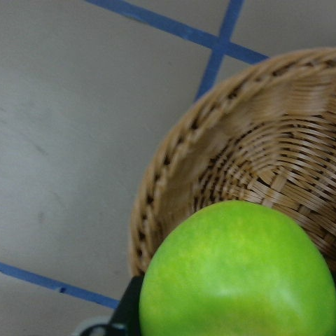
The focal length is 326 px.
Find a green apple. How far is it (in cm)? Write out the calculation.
Location: (238, 274)
Opposite edges: (148, 268), (328, 268)
Size in the image = 328 - 148 = 180 px
Physical size ≈ 7.9 cm
Distance = focal length · physical size / size in the image = 326 · 7.9 / 180 = 14.3 cm
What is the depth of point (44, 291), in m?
0.29
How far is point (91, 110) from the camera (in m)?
0.25
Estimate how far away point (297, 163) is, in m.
0.25
